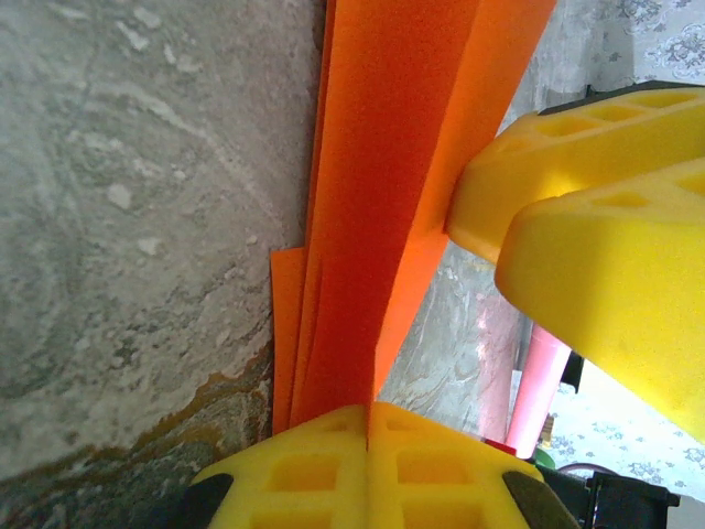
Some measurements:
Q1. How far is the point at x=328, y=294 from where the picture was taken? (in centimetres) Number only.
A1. 8.2

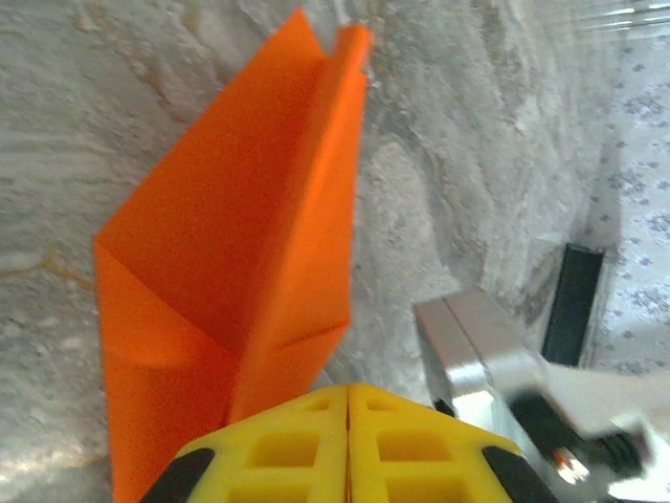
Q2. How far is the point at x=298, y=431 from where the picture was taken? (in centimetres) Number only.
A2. 7.0

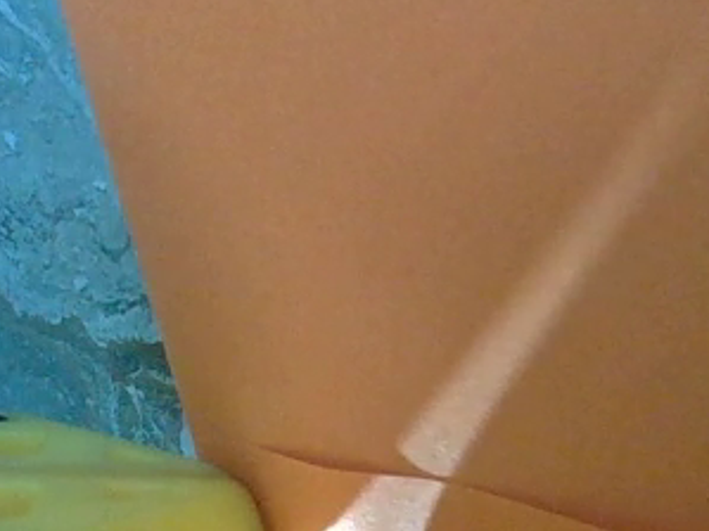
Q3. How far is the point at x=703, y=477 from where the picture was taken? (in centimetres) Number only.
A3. 6.5

